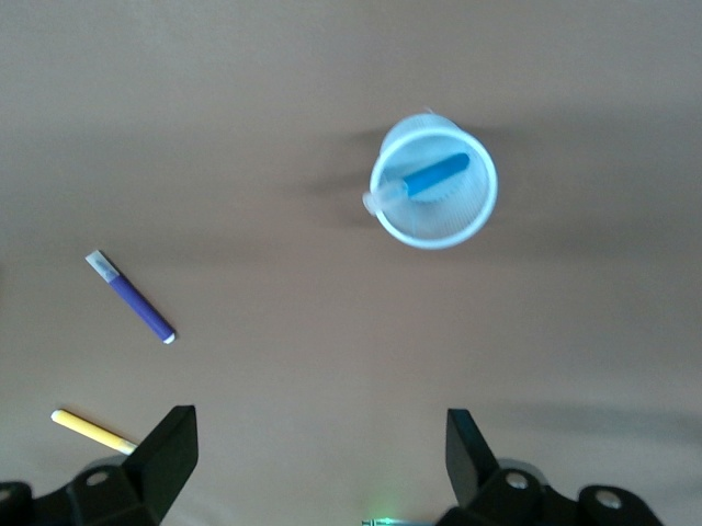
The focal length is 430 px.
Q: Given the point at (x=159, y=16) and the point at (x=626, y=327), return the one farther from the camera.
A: point at (x=626, y=327)
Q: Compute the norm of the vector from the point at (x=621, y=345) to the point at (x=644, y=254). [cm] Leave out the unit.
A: 11.0
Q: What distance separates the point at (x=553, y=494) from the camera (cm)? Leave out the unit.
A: 10.8
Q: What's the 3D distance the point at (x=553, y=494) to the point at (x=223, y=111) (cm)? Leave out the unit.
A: 38.4
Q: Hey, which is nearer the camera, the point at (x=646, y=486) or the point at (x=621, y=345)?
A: point at (x=621, y=345)
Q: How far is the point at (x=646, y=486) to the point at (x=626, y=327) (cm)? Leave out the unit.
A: 26.4
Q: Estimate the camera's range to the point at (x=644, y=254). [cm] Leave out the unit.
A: 41.2
